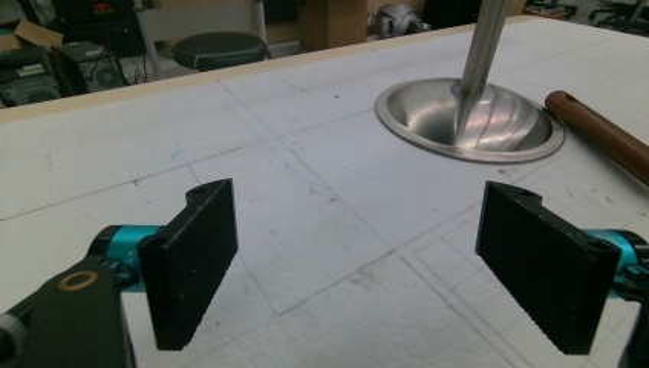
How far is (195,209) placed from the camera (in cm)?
8.1

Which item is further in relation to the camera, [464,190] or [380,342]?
[464,190]

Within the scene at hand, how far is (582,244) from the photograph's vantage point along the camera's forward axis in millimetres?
65

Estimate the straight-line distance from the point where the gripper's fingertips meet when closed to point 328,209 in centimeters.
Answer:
7.1

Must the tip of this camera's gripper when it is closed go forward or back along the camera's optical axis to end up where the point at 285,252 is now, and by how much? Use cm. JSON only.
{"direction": "forward", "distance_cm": 4.7}

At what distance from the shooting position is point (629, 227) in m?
0.175

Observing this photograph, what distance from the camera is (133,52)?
2.327 metres

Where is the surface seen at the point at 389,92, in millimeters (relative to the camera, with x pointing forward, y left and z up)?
(297, -59, 81)

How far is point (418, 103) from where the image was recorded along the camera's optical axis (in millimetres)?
275

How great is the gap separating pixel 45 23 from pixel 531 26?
109.42 inches

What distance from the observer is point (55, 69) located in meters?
1.224

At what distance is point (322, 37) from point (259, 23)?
0.545m

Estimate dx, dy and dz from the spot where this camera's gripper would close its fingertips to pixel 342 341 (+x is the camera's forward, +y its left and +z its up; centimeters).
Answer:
(1.3, 0.4, -5.3)

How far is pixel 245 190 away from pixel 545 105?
0.263 m

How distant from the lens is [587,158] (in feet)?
0.748

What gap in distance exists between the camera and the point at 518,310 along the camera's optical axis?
0.137 metres

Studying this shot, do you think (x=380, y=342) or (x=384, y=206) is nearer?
(x=380, y=342)

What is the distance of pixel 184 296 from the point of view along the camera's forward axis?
2.76 inches

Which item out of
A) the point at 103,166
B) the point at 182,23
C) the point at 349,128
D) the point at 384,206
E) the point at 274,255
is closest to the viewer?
the point at 274,255

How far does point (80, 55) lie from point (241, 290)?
61.79 inches

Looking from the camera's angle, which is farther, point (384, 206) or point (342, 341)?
point (384, 206)

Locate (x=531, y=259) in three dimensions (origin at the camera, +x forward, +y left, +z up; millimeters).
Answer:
(79, -50, -18)

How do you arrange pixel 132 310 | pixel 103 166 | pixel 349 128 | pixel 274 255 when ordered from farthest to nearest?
pixel 349 128
pixel 103 166
pixel 274 255
pixel 132 310

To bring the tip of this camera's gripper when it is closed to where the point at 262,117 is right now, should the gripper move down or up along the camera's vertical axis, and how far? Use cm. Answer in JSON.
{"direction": "up", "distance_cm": 6.0}

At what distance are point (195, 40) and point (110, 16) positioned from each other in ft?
5.031

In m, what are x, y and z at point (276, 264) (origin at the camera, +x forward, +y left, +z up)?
(0.153, 0.022, -0.037)

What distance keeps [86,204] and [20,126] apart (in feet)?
0.436
